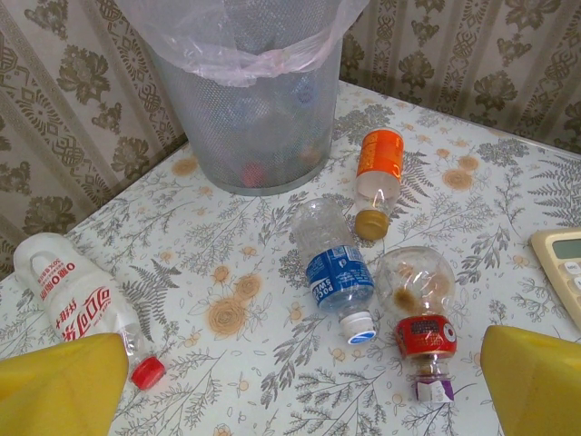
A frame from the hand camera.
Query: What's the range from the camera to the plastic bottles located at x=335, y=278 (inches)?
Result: The depth is 13.7 inches.
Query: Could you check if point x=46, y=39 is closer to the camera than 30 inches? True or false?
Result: True.
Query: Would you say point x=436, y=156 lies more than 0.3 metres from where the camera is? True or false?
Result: True.
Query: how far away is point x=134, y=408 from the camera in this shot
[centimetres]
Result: Close to 34.3 centimetres.
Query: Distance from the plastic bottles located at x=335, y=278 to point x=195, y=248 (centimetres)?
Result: Just about 20.1 centimetres.
